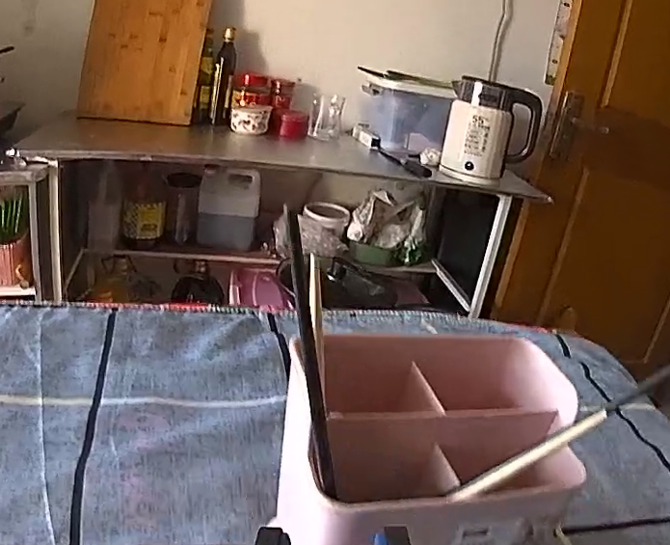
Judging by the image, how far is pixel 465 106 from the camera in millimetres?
1279

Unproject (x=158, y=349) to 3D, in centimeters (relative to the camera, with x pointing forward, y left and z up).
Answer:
(51.4, 15.8, -6.6)

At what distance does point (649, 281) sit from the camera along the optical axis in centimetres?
167.1

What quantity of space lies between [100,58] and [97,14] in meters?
0.122

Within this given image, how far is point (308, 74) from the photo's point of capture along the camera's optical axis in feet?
5.205

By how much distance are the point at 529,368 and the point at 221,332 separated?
315mm

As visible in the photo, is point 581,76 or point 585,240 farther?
point 585,240

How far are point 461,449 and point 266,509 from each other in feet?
0.464

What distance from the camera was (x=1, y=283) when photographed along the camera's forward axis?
115.1 cm

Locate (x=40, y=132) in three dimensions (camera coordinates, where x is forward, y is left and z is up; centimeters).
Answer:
(123.9, 67.5, 35.3)

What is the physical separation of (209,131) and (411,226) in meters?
0.608

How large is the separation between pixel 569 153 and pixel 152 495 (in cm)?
137.9

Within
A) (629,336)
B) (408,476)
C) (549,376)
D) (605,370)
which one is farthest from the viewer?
(629,336)

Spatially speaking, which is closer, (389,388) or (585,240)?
(389,388)

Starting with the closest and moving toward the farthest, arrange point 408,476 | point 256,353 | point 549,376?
point 408,476, point 549,376, point 256,353

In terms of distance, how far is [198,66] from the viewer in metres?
1.444

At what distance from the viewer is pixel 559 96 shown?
1381 millimetres

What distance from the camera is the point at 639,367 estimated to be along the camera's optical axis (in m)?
1.824

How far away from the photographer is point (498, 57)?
166.3 centimetres

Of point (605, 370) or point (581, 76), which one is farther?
point (581, 76)

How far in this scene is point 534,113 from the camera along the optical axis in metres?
1.274

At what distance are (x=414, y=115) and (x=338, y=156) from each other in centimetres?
25.1

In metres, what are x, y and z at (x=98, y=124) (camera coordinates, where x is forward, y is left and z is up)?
(1.369, 0.578, 0.387)
